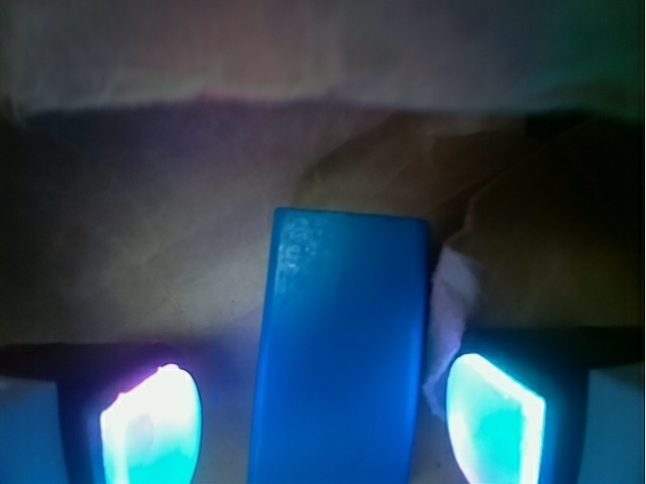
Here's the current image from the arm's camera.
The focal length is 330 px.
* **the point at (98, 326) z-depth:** 9 centimetres.
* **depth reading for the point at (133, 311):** 9 centimetres.
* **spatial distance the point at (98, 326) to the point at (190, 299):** 3 centimetres.
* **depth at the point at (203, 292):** 9 centimetres.
